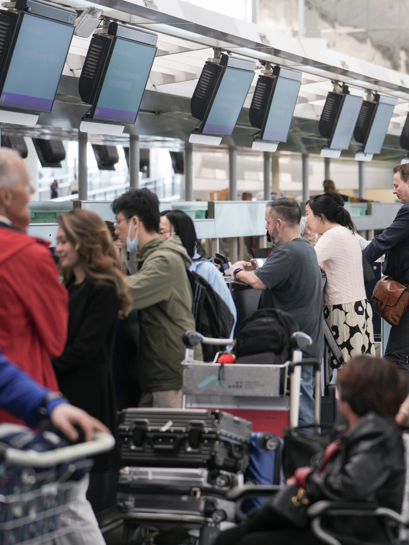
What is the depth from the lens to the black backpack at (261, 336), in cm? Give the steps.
Edges: (236, 330), (297, 330)
Real span across the view ≈ 26.7 cm
Span in the image = 297 - 236 = 61 px
Focal length ≈ 1730 px
Depth = focal length · real span / span in the image = 1730 · 26.7 / 61 = 757.2 cm
